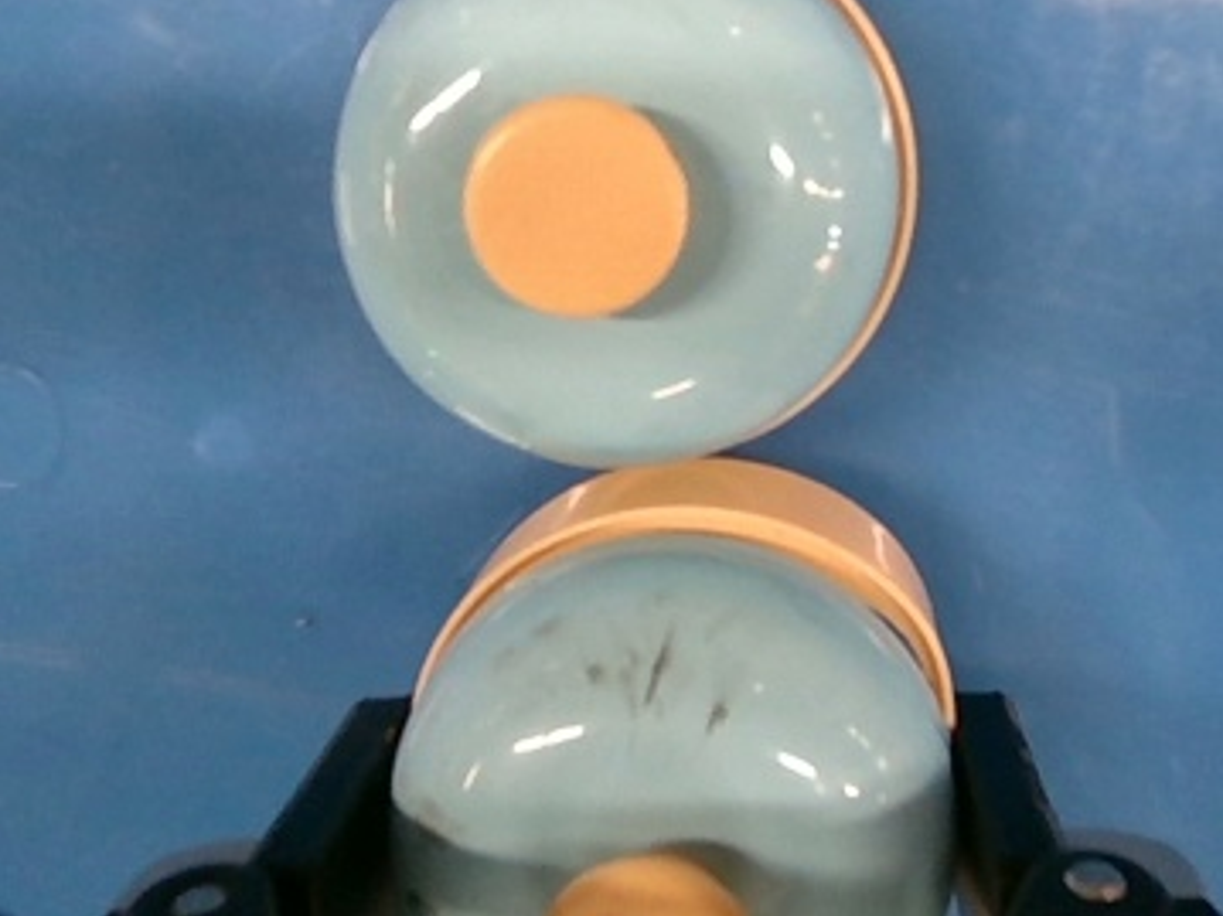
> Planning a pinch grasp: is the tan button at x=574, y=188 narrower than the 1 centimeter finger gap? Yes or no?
No
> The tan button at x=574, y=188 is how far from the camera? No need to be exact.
I'd estimate 12 centimeters.
